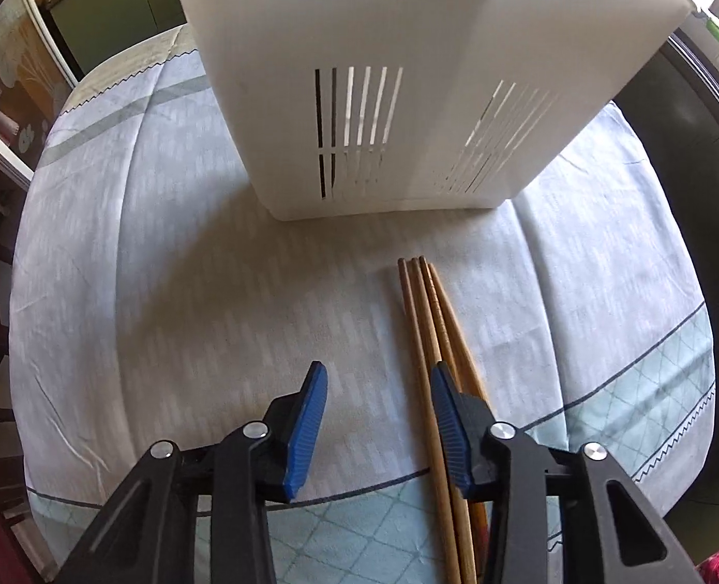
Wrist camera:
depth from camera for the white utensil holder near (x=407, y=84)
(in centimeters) The depth is 7 centimeters.
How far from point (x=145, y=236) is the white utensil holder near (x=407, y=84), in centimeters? I'd say 16 centimeters.
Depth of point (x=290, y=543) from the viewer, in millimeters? Estimated at 119 millimeters.
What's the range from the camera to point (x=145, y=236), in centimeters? The camera is 15 centimeters from point (x=145, y=236).
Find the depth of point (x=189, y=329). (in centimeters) I'd estimate 14 centimeters.
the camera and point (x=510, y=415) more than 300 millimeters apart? No
